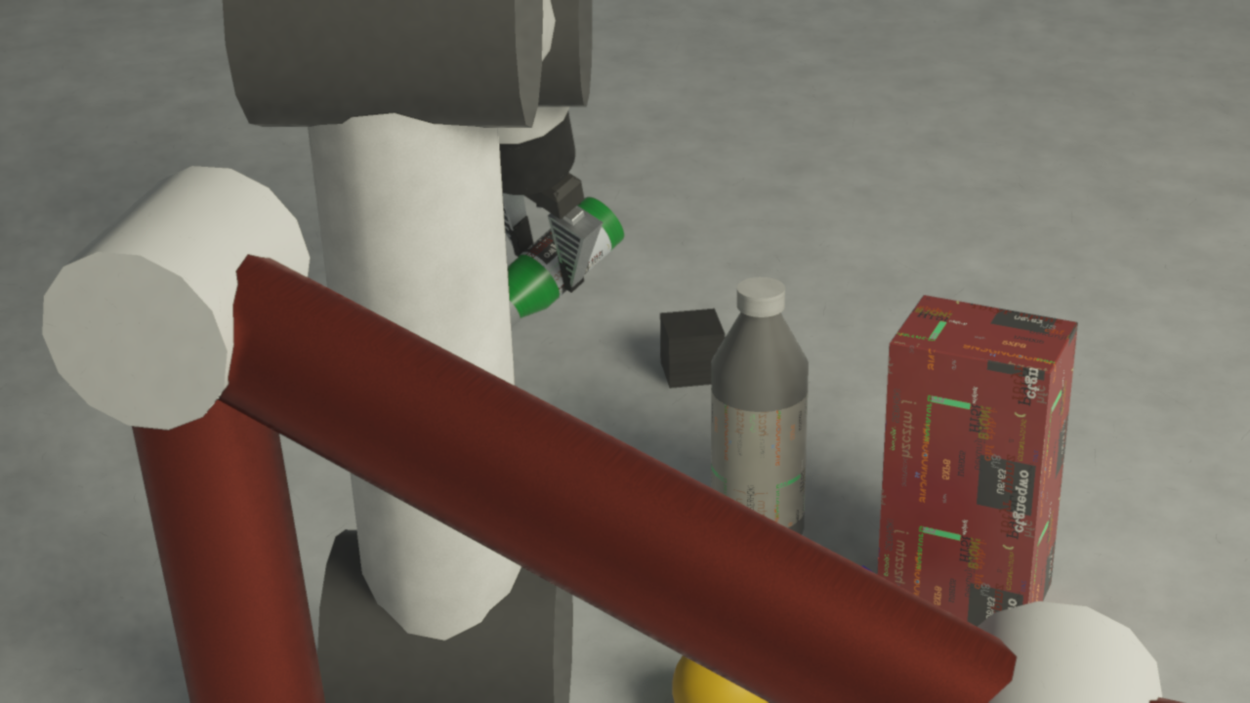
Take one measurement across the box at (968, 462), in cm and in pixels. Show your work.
Actual size ≈ 10.7 cm
Endpoints: (884, 453), (1061, 472)
Size in pixels = √((1061 − 884)² + (472 − 453)²) = 178 px
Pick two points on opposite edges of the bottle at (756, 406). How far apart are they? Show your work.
Actual size ≈ 6.1 cm
Endpoints: (711, 406), (807, 406)
Size in pixels = 807 − 711 = 96 px
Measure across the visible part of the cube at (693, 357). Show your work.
Actual size ≈ 5.7 cm
Endpoints: (689, 311), (696, 385)
Size in pixels = √((696 − 689)² + (385 − 311)²) = 74 px
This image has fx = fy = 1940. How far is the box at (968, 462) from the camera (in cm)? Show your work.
Distance = focal length × actual size / size in pixels = 1940 × 10.7 / 178 = 116.6 cm
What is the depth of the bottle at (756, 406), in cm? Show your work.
Distance = focal length × actual size / size in pixels = 1940 × 6.1 / 96 = 123.3 cm
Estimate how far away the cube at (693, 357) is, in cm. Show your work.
Distance = focal length × actual size / size in pixels = 1940 × 5.7 / 74 = 149.4 cm
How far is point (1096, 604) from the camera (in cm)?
121.1
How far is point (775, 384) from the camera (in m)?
1.211
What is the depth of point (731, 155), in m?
1.857
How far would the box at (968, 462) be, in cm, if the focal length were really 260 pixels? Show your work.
Distance = focal length × actual size / size in pixels = 260 × 10.7 / 178 = 15.6 cm
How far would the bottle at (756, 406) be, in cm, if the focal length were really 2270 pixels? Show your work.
Distance = focal length × actual size / size in pixels = 2270 × 6.1 / 96 = 144.2 cm
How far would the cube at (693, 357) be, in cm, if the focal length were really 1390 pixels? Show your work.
Distance = focal length × actual size / size in pixels = 1390 × 5.7 / 74 = 107.1 cm
